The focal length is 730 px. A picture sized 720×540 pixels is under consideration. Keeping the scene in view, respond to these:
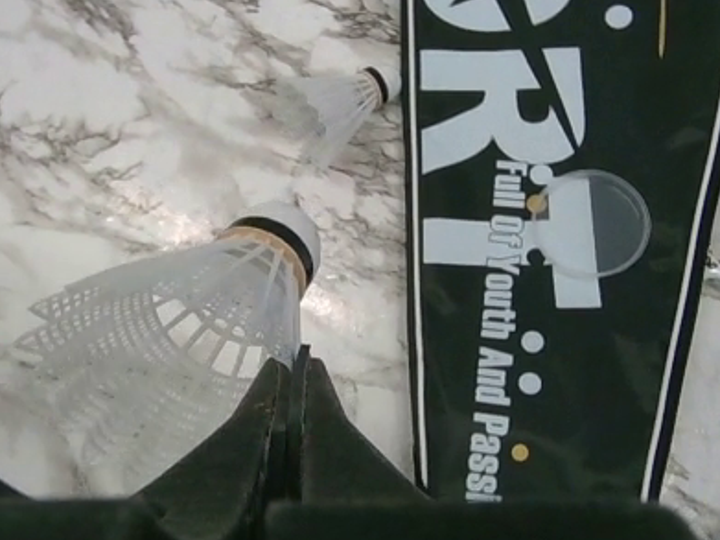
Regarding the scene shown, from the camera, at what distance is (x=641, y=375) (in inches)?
15.86

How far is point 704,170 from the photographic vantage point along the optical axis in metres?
0.431

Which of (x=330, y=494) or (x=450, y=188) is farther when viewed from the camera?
(x=450, y=188)

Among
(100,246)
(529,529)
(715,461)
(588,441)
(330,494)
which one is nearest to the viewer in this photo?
(529,529)

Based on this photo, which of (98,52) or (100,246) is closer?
(100,246)

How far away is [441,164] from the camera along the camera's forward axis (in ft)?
1.482

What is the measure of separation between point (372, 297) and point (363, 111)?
0.121 m

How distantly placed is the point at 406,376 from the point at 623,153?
0.188 meters

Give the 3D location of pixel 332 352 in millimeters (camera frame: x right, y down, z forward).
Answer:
(-17, 51, 445)

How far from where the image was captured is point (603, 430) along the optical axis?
395mm

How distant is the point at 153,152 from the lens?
478mm

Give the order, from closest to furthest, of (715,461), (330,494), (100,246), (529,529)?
(529,529) < (330,494) < (715,461) < (100,246)

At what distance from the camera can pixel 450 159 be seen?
17.86 inches

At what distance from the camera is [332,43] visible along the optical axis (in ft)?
1.612

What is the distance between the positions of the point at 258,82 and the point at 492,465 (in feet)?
0.942

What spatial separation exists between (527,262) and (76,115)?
0.315 metres

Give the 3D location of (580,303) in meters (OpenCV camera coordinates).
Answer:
(0.126, 0.019, 0.420)

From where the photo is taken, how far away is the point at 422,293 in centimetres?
42.9

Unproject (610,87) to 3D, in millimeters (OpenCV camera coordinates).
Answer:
(155, -113, 457)

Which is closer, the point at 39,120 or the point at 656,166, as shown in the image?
the point at 656,166

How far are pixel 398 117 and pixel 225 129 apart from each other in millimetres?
115

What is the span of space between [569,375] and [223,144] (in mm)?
261

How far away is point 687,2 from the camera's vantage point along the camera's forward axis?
46.0cm
